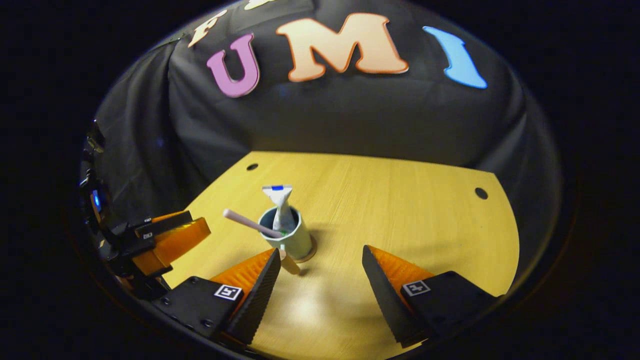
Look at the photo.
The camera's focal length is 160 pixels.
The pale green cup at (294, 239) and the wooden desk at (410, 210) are 11.5 inches apart.
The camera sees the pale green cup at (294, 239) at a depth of 9.7 inches.
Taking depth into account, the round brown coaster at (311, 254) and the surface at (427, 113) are 19.6 inches apart.
